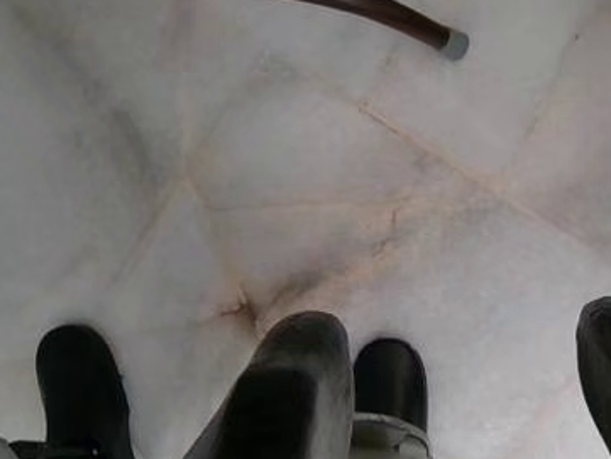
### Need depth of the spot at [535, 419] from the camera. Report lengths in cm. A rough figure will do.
approx. 59 cm

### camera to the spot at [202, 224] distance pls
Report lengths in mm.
approx. 665 mm

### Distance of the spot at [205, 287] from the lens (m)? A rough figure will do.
approx. 0.66 m

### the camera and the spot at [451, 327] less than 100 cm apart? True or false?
true

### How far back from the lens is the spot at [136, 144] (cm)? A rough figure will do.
approx. 69 cm

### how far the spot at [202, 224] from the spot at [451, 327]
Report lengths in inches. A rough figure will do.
approx. 10 in

